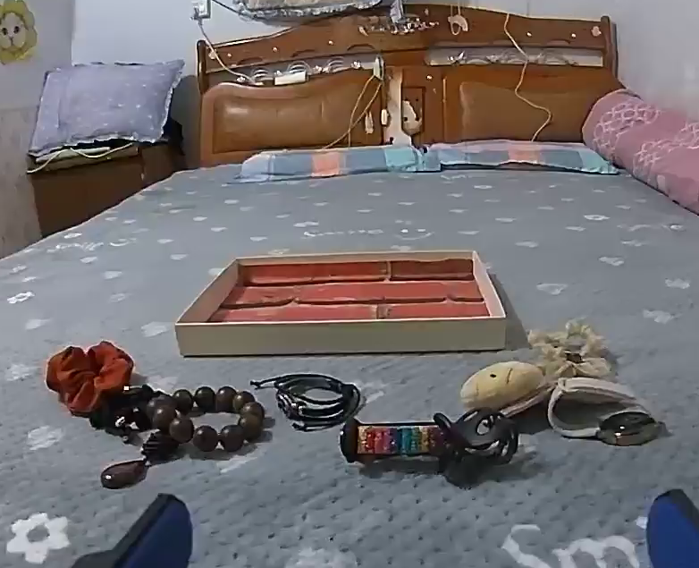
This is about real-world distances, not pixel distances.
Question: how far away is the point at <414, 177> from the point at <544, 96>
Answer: 0.79m

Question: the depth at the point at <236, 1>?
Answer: 2.17m

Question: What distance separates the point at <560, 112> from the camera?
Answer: 2.01m

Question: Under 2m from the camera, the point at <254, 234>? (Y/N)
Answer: Y

